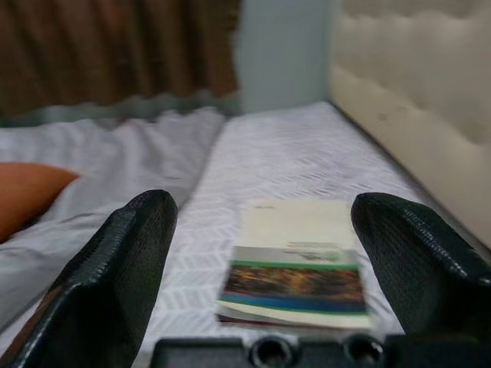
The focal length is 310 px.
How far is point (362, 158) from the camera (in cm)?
77.6
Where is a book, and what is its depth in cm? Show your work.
Location: (294, 276)
Edge pixels: (232, 261), (358, 265)
Size in pixels = √((358 − 232)² + (265 − 261)²) = 126 px
Real size ≈ 19.5 cm
Distance from the camera = focal length × real size / size in pixels = 310 × 19.5 / 126 = 48.0 cm
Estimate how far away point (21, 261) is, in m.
0.469
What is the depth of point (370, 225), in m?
0.094
